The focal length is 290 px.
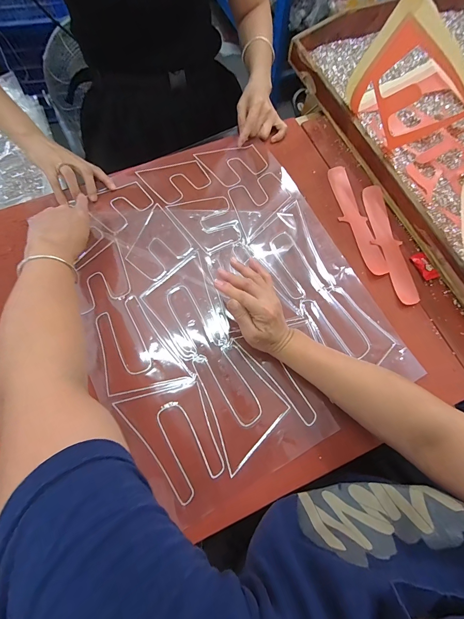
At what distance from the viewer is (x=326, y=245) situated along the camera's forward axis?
19.42 inches

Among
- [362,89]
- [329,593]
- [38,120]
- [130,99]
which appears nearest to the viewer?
[329,593]

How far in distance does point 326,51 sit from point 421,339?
0.650m

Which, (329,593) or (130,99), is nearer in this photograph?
(329,593)

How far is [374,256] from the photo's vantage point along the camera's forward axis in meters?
0.500

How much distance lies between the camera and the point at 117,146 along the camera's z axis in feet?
2.359

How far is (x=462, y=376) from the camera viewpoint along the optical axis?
1.443 ft

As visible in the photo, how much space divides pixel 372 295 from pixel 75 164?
0.544 m

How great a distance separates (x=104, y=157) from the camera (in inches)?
29.85

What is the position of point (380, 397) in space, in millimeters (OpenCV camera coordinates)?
(173, 102, 340)

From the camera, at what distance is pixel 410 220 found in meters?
0.504

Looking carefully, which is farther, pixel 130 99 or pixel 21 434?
pixel 130 99

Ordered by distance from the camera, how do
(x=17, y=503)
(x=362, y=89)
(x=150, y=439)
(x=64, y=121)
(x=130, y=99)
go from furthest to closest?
1. (x=64, y=121)
2. (x=130, y=99)
3. (x=362, y=89)
4. (x=150, y=439)
5. (x=17, y=503)

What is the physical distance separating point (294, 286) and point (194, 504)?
1.127ft

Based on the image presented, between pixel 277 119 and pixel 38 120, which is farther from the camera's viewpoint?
pixel 38 120

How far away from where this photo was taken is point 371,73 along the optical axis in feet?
1.535

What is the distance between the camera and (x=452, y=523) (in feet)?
0.761

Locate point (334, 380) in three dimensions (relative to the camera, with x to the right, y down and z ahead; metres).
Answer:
(0.132, 0.091, 0.374)

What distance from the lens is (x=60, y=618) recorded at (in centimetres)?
12.8

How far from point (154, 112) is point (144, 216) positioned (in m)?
0.315

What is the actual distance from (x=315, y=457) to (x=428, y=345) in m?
0.247

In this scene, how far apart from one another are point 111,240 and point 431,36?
0.542 m

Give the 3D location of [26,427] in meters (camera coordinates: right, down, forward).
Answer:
(-0.144, 0.083, 0.204)
